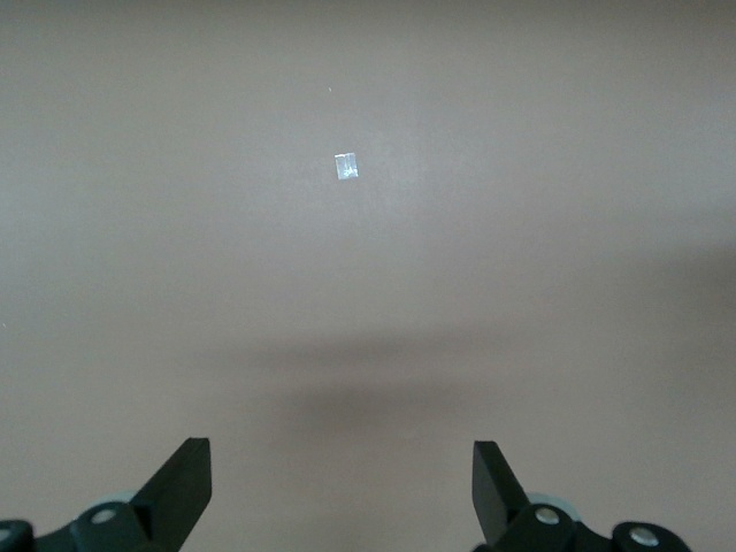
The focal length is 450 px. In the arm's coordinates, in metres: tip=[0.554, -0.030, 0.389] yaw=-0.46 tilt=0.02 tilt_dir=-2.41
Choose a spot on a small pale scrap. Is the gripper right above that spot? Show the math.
Small pale scrap: pixel (346, 163)
Spot straight below the gripper: (366, 295)
Offset right in the image ≈ -0.022 m
Offset up in the image ≈ 0.163 m
Image right, in the arm's axes = (cos(yaw), sin(yaw)) = (cos(-0.46), sin(-0.46)) = (0.896, -0.444)
Image up, in the arm's axes = (-sin(yaw), cos(yaw)) = (0.444, 0.896)
Move = offset right · image right + offset up · image up = -0.022 · (0.896, -0.444) + 0.163 · (0.444, 0.896) = (0.053, 0.156) m
Goal = tip + move = (0.554, -0.030) + (0.053, 0.156) = (0.607, 0.126) m
Length of the move = √(0.053² + 0.156²) = 0.165 m
Lined up (within 0.02 m)? 0.165 ≥ 0.02, so no
